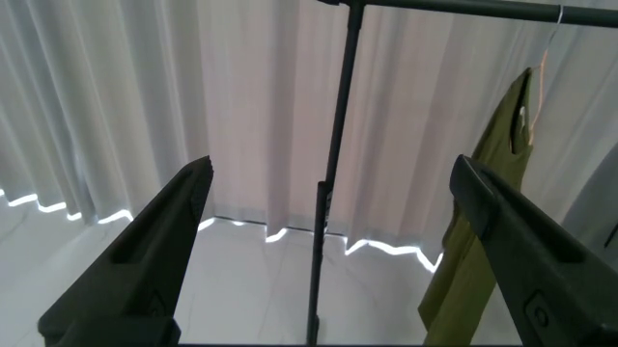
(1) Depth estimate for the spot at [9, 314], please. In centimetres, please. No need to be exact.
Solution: About 118cm.
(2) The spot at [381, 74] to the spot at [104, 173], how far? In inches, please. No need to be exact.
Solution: About 56in.
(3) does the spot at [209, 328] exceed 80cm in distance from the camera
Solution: Yep.
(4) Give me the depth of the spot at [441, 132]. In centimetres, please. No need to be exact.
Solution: About 130cm.
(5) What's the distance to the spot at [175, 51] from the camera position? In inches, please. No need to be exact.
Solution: About 49in.
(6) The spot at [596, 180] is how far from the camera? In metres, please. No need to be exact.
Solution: About 1.28m.
